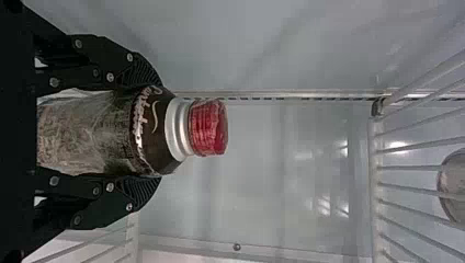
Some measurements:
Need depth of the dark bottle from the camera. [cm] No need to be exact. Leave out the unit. 12
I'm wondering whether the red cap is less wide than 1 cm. no
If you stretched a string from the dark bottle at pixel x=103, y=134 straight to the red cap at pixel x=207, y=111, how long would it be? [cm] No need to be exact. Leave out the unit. 6
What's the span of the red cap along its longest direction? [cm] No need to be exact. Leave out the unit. 3
